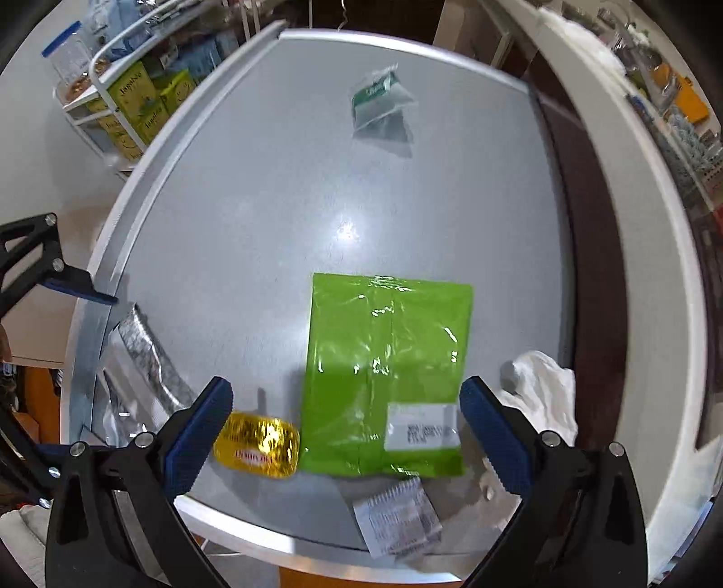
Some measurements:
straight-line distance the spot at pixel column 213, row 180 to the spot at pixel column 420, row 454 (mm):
231
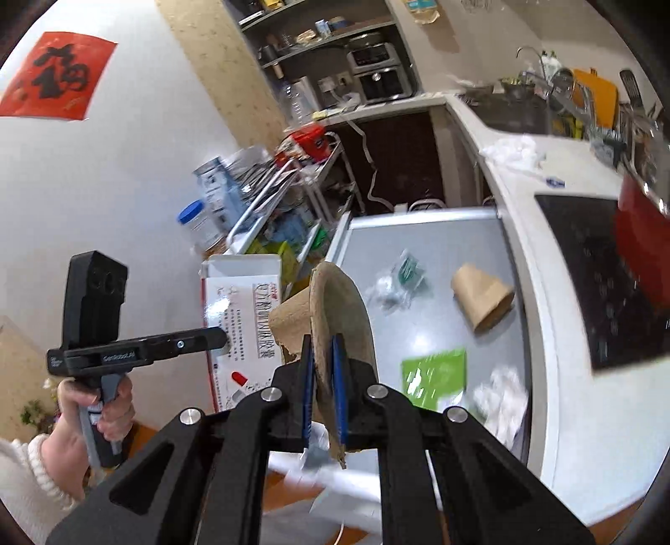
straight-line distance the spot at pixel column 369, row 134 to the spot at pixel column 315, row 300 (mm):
1348
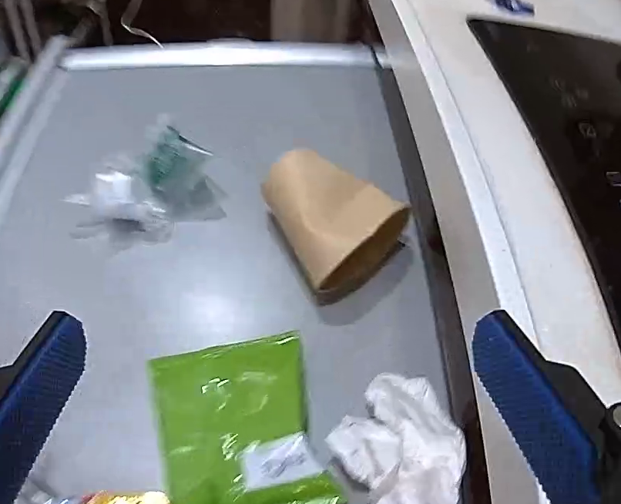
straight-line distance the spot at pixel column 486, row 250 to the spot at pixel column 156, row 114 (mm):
330
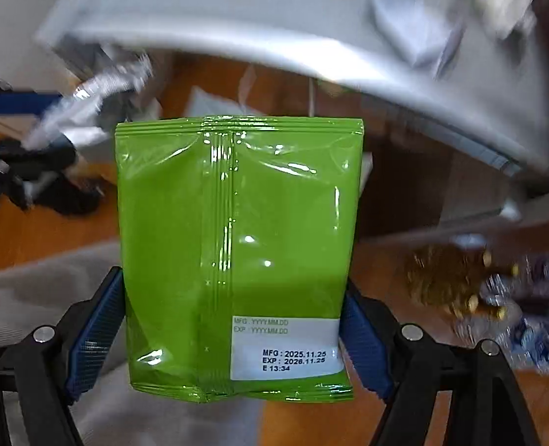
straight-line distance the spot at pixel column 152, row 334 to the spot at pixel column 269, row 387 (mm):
46
